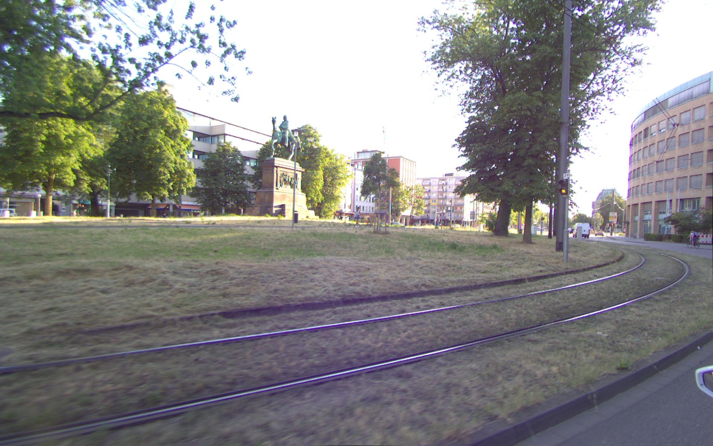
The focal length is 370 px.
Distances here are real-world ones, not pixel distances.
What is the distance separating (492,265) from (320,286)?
19.4 feet

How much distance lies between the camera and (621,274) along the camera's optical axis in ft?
36.4

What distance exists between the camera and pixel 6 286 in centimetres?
544

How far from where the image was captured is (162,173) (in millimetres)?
41659

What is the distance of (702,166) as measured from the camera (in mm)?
57171

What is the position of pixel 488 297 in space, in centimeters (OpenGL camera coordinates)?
(249, -133, -704)

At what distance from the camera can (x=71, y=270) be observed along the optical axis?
6.56 metres

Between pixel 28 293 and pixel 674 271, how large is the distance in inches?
668

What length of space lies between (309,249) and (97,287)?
5837 mm

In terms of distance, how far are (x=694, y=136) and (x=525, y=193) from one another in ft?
206

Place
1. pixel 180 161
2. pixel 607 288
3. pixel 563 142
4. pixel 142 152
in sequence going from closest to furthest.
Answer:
1. pixel 607 288
2. pixel 563 142
3. pixel 142 152
4. pixel 180 161

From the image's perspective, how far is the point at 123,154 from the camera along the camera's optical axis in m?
41.1

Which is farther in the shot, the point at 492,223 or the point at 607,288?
the point at 492,223

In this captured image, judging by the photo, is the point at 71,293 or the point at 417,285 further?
the point at 417,285

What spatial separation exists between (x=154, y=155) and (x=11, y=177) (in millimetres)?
12041

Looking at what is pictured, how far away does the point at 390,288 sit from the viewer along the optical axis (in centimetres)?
704

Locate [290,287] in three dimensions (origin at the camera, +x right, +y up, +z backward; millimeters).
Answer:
(-1212, -1044, -6486)

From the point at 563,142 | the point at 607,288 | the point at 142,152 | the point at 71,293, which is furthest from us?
the point at 142,152

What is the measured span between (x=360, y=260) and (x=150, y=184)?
4431 cm

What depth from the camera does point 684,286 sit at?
30.0ft

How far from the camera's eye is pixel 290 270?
7.59 m

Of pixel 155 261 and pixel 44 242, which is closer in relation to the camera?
pixel 155 261

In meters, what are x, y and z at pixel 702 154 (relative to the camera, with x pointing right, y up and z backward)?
(53.86, 10.73, -57.42)
